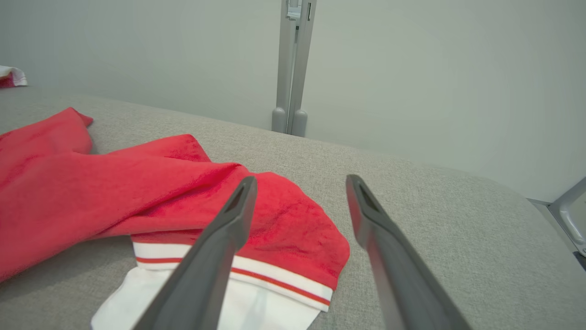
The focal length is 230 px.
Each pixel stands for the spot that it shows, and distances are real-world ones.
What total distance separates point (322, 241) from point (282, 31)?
44.0cm

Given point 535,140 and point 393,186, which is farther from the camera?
point 535,140

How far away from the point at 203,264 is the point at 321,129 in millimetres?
550

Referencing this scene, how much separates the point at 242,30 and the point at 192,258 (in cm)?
52.0

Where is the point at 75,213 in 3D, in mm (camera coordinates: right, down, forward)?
(-153, 34, 152)

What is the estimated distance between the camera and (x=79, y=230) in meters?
0.15

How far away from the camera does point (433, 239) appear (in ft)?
0.77

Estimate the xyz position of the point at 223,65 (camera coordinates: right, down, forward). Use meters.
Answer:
(-0.165, -0.235, 0.531)

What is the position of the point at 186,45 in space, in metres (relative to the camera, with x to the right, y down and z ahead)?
(-0.247, -0.276, 0.515)

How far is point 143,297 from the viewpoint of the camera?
14.9cm

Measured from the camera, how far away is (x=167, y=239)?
0.17 m

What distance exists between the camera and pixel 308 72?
50.7 cm

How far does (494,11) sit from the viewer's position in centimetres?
37.2

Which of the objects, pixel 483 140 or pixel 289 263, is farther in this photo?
pixel 483 140

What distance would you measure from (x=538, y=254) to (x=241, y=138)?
38.7cm

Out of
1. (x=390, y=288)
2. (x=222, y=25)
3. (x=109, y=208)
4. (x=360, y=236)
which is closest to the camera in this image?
(x=390, y=288)

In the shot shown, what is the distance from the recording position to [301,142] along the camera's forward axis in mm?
332

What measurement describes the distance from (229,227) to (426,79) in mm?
528

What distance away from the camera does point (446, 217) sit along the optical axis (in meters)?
0.26

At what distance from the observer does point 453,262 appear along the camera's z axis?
217 millimetres

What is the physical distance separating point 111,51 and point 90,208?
0.61 meters

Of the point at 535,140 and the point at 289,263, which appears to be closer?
the point at 289,263

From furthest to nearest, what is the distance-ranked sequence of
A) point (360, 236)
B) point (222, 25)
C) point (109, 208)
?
1. point (222, 25)
2. point (109, 208)
3. point (360, 236)
